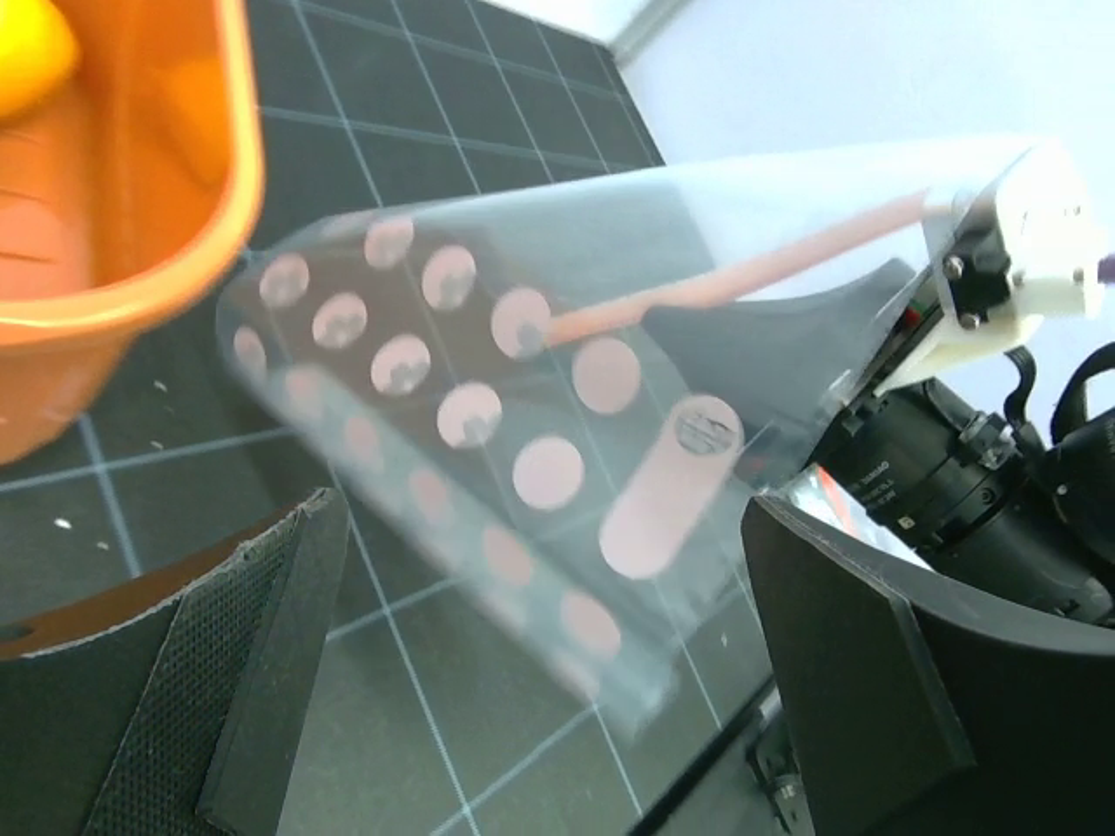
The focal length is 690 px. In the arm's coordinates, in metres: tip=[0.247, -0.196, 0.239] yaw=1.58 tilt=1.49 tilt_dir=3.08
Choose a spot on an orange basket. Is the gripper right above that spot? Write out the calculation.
Orange basket: at (133, 173)
Spot straight below the gripper: (215, 688)
Offset right in the picture: about -0.106 m
Offset up in the picture: about 0.185 m
Picture right, in the arm's axes = (cos(yaw), sin(yaw)) = (cos(1.58), sin(1.58)) = (-0.009, 1.000)
Picture up, in the arm's axes = (-sin(yaw), cos(yaw)) = (-1.000, -0.009)
Move = offset right * picture right + offset up * picture up = -0.106 * (-0.009, 1.000) + 0.185 * (-1.000, -0.009) = (-0.184, -0.108) m
Target = tip + move = (0.247, -0.196) + (-0.184, -0.108) = (0.063, -0.304) m
Length of the move = sqrt((-0.184)^2 + (-0.108)^2) = 0.213 m
Lined up (within 0.02 m)? 0.213 >= 0.02, so no
